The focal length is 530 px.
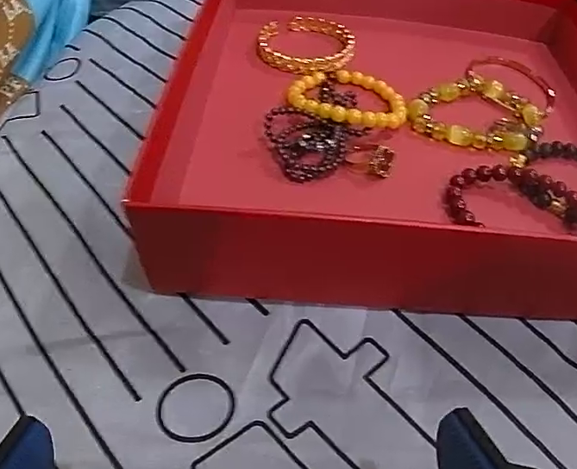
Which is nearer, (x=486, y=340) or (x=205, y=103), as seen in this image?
(x=486, y=340)

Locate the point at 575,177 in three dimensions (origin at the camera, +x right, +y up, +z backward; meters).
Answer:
(0.150, 0.032, -0.248)

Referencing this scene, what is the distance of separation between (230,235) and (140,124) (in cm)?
12.6

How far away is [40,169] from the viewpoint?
9.36 inches

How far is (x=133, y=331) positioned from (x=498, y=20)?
31.5 cm

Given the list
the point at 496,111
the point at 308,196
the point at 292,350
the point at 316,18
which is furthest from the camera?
the point at 316,18

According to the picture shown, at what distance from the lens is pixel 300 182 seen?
23.7 cm

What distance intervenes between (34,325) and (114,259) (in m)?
0.042

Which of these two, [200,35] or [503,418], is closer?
[503,418]

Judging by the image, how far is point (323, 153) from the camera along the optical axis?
24.4 cm

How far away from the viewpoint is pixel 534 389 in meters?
0.174

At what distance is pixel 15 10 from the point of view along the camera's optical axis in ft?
0.922

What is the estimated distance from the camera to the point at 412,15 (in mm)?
338

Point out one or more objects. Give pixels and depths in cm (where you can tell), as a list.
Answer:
- orange bead bracelet (347, 103)
- shallow red box (420, 265): 17.1 cm
- dark red bead bracelet (541, 196)
- yellow stone bracelet (476, 114)
- gold chain bangle (306, 42)

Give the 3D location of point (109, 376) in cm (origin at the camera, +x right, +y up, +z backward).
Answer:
(-6.2, -4.9, -17.2)

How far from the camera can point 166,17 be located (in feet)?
1.114

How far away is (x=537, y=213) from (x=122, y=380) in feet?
0.637

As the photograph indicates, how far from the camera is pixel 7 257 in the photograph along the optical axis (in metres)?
0.203
